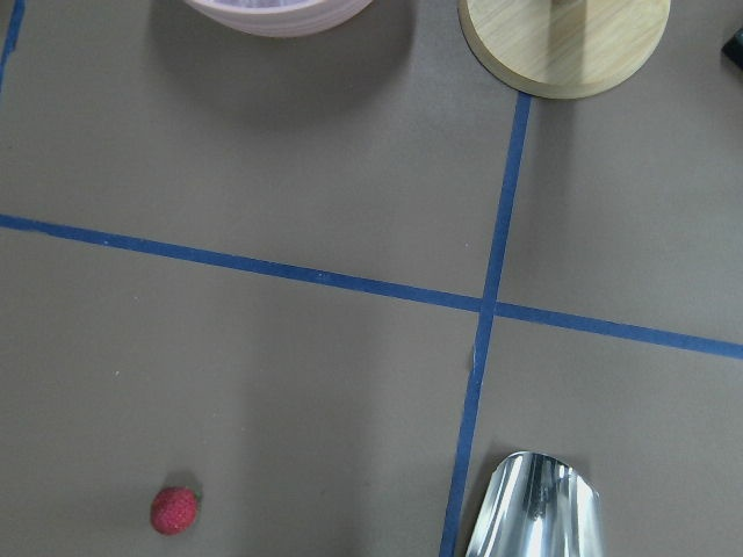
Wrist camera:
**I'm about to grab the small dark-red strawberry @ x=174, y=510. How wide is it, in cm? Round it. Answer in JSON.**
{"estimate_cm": 3}

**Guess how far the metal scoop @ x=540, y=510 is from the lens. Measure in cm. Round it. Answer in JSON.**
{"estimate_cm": 36}

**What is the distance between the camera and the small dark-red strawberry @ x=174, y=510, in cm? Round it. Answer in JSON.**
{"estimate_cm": 36}

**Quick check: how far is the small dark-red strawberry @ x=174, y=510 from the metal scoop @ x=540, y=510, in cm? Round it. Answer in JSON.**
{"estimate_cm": 24}

